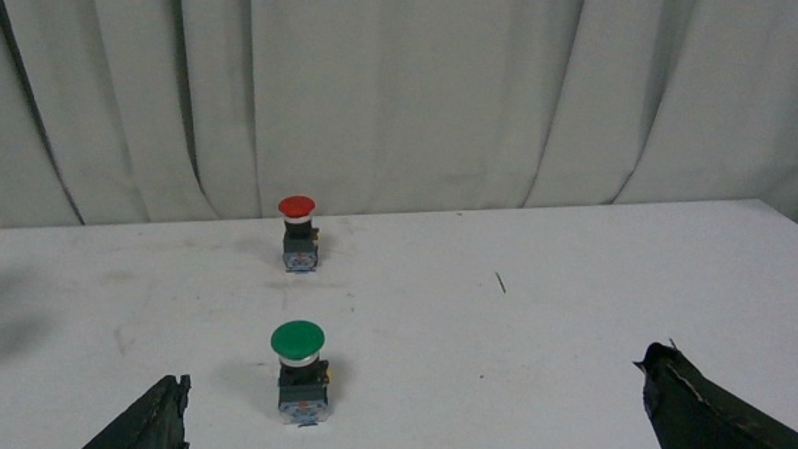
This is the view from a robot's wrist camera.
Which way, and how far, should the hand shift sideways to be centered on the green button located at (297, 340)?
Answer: Left 4.5 cm.
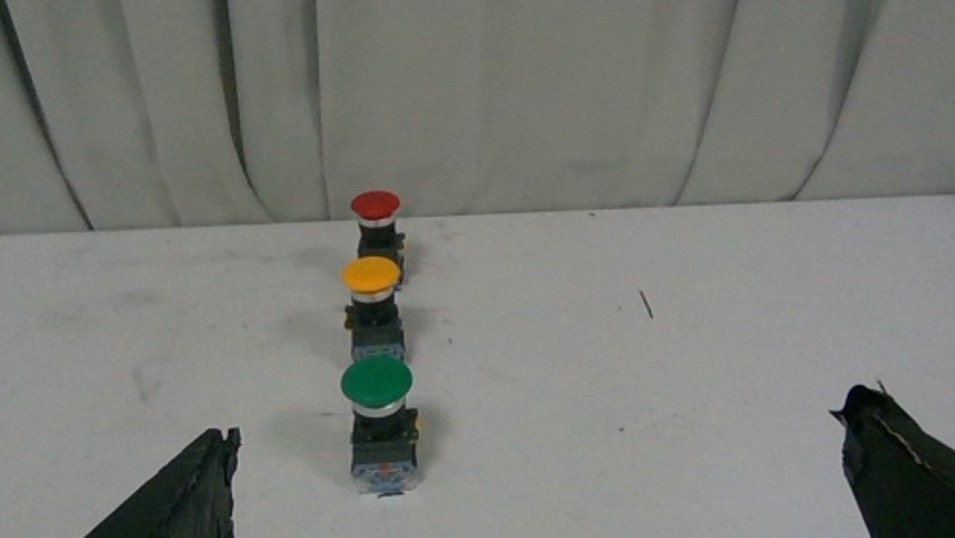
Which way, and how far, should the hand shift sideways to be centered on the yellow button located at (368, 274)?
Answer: Left 6.2 cm.
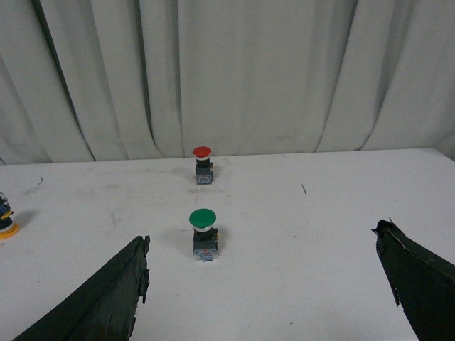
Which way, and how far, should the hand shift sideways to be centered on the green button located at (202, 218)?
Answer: Left 4.5 cm.
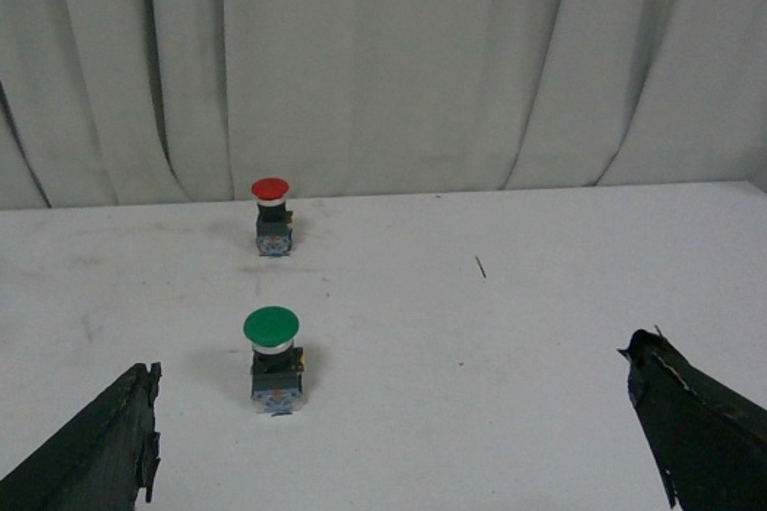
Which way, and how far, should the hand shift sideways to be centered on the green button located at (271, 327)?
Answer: Left 4.5 cm.
